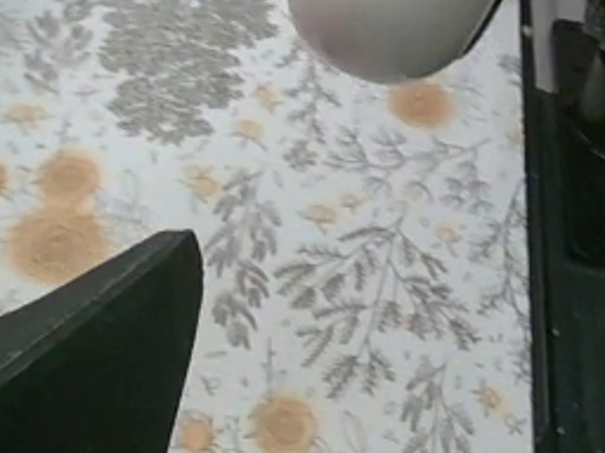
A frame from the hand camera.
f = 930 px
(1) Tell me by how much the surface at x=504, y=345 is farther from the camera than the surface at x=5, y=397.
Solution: Approximately 14.5 inches.
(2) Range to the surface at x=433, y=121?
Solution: Approximately 21.5 inches.
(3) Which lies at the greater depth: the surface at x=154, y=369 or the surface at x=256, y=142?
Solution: The surface at x=256, y=142.
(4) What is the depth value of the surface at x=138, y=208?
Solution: Approximately 19.2 inches.
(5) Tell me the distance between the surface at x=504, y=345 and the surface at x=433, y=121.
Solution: Approximately 6.0 inches.
